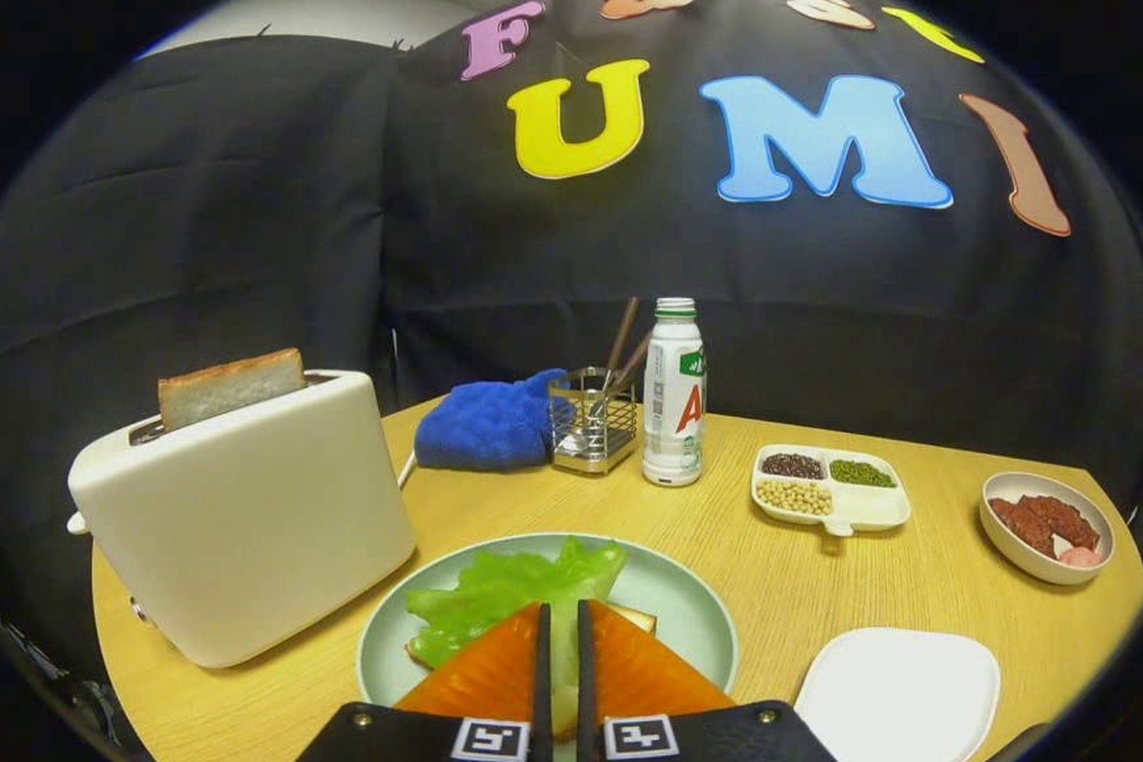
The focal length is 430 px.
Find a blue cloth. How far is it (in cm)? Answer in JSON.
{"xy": [490, 423], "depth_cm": 47.2}
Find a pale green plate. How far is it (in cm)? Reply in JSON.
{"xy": [694, 605], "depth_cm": 22.9}
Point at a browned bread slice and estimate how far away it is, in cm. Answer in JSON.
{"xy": [230, 386], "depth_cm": 21.4}
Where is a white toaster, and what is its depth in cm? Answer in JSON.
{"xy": [254, 519], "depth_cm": 19.0}
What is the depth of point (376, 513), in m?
0.27
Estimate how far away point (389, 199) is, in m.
0.86
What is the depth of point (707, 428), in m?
0.58
